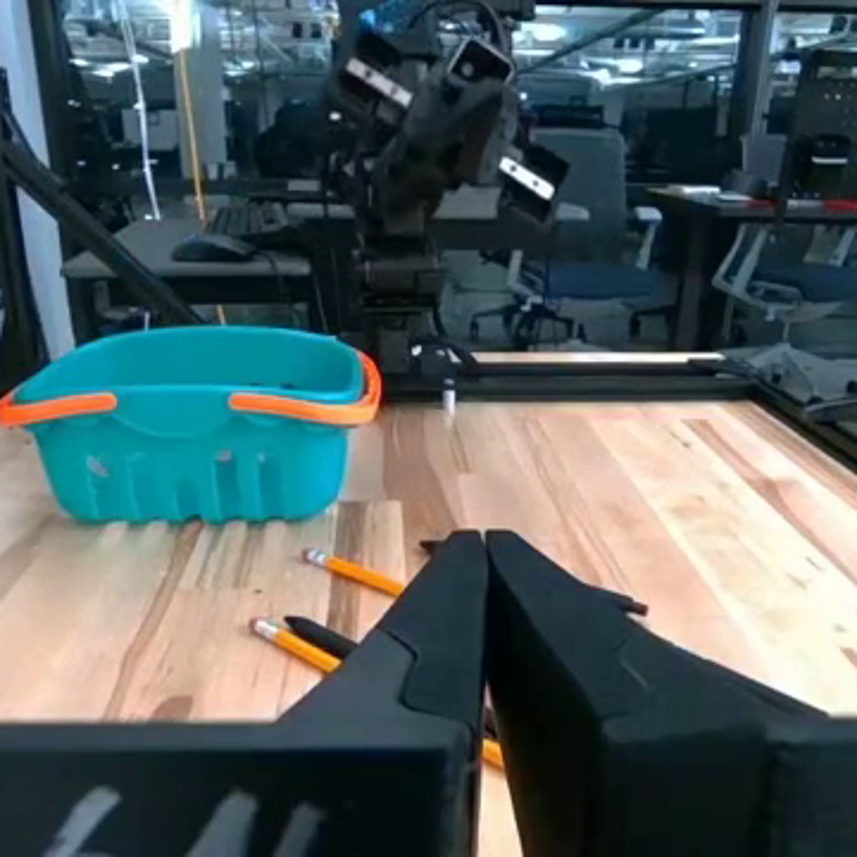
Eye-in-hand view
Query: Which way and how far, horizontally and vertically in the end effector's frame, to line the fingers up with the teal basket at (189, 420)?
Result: Left 14.5 cm / down 10.1 cm.
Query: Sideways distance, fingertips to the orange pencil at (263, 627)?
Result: Left 9.1 cm.
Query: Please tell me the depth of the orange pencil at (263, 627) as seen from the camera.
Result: 40.6 cm.
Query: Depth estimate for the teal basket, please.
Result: 46.0 cm.
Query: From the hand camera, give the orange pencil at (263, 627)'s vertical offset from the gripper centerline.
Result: Down 18.4 cm.
